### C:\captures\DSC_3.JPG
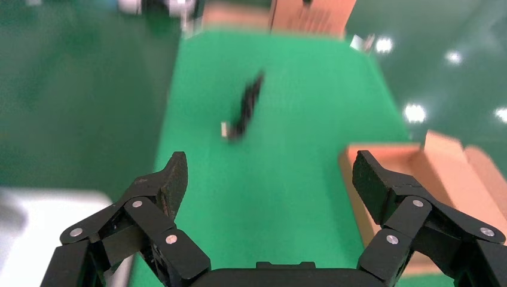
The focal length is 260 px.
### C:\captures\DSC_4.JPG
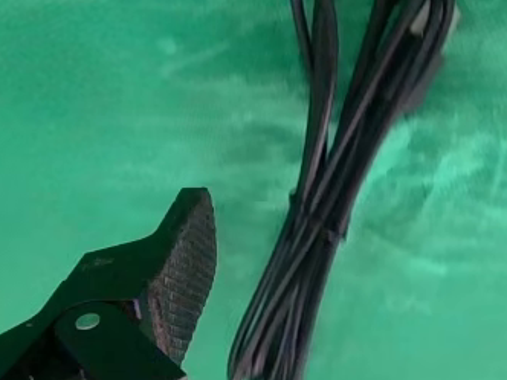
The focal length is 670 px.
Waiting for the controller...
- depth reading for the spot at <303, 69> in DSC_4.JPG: 7in.
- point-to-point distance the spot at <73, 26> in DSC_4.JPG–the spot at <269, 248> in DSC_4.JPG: 3in.
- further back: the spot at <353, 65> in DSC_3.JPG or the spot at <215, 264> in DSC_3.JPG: The spot at <353, 65> in DSC_3.JPG.
